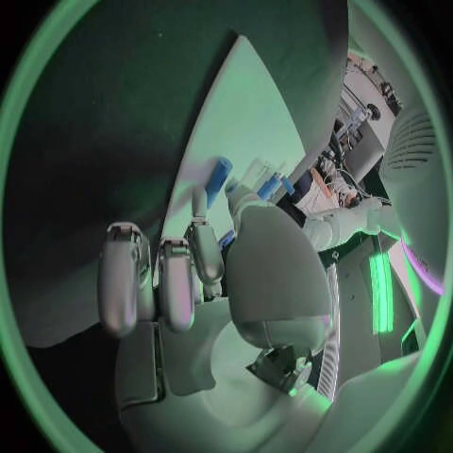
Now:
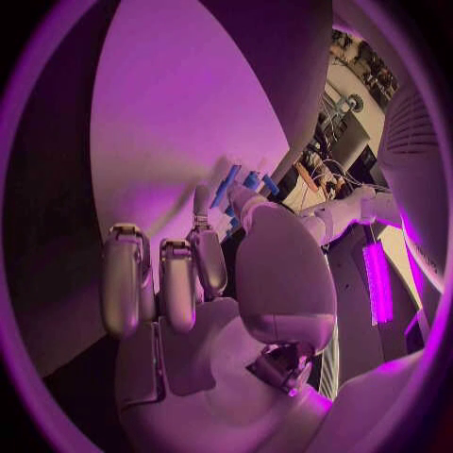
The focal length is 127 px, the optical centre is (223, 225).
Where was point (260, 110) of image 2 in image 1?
[286, 125]
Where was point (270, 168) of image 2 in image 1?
[288, 170]
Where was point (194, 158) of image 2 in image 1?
[241, 155]
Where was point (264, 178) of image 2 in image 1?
[282, 179]
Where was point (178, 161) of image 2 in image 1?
[232, 156]
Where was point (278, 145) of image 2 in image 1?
[296, 151]
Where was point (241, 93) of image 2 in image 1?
[275, 114]
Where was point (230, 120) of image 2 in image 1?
[266, 132]
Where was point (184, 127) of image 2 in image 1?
[241, 134]
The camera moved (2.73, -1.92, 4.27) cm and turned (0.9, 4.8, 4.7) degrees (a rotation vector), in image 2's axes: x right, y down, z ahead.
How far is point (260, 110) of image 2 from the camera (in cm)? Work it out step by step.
In image 1: (286, 125)
Lens distortion: too large to triangulate
Depth: about 11.2 cm
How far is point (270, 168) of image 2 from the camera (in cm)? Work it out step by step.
In image 1: (288, 170)
Lens distortion: too large to triangulate
Depth: about 29.4 cm
